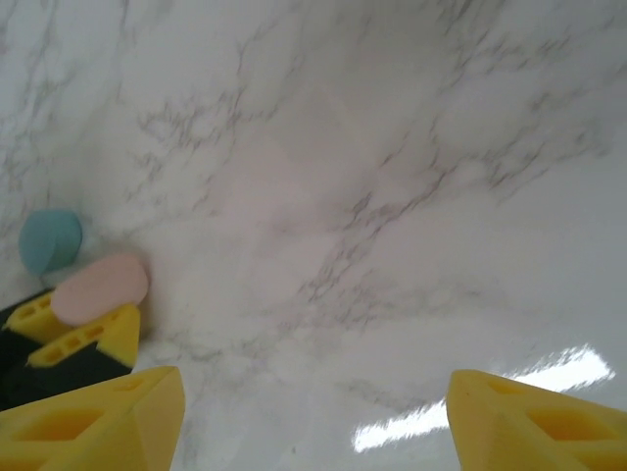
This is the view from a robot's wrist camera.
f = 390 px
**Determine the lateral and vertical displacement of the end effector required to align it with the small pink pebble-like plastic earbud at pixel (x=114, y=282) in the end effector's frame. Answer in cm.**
left by 13.7 cm / down by 6.8 cm

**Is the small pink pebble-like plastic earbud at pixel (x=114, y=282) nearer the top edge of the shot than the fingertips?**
yes

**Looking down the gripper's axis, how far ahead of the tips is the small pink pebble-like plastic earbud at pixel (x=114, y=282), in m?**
0.152 m

